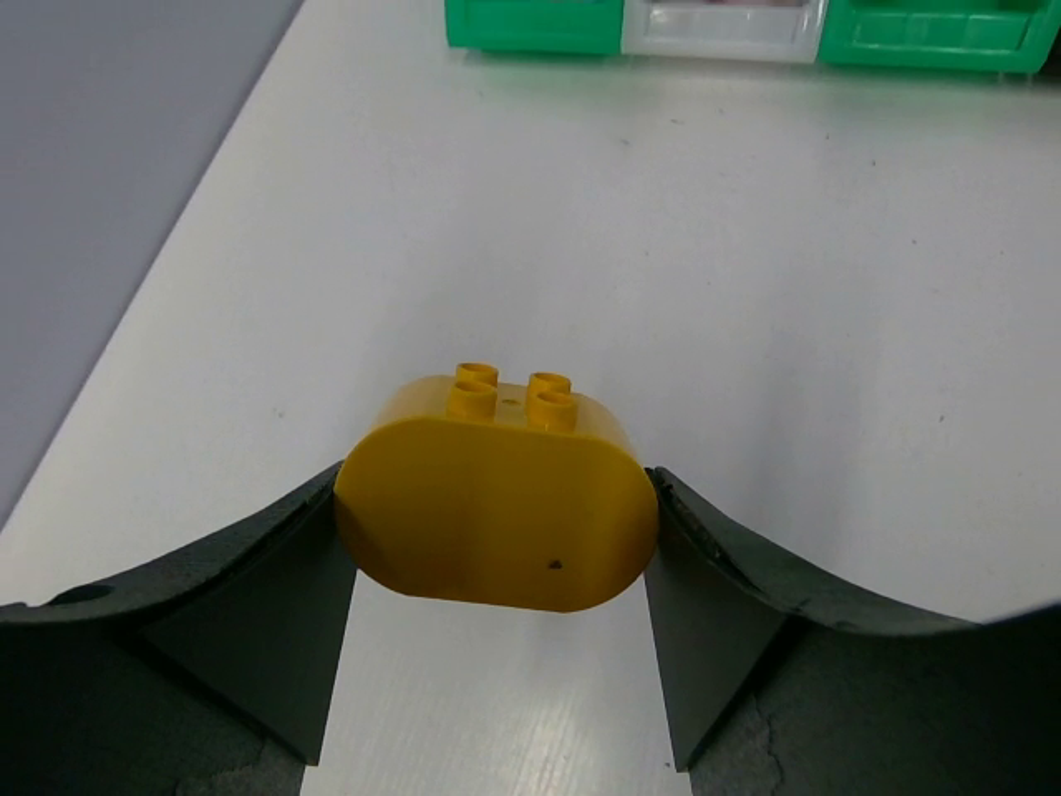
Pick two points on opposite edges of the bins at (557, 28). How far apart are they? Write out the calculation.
Physical span ≈ 11.9 cm
Endpoints: (446, 28), (620, 28)
Span in the image = 620 - 446 = 174 px
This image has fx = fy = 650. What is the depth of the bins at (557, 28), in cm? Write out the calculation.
Distance = focal length · physical span / span in the image = 650 · 11.9 / 174 = 44.5 cm
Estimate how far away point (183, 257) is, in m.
0.45
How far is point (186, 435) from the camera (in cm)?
39.4
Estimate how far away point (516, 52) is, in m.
0.47
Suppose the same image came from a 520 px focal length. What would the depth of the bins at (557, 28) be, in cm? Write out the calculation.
Distance = focal length · physical span / span in the image = 520 · 11.9 / 174 = 35.6 cm
